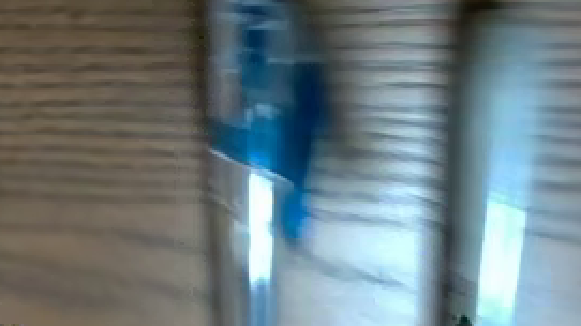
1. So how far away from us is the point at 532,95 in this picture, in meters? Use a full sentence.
Measured from the camera, the point at 532,95 is 0.110 m away.
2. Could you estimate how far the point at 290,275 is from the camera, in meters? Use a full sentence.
The distance from the camera to the point at 290,275 is 0.124 m.
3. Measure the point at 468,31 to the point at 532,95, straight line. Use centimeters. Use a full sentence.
The straight-line distance between the point at 468,31 and the point at 532,95 is 1.6 cm.
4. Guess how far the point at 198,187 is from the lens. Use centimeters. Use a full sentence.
The point at 198,187 is at a depth of 11.2 cm.
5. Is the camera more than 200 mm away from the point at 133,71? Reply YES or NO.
NO
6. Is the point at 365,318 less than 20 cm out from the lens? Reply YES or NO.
YES
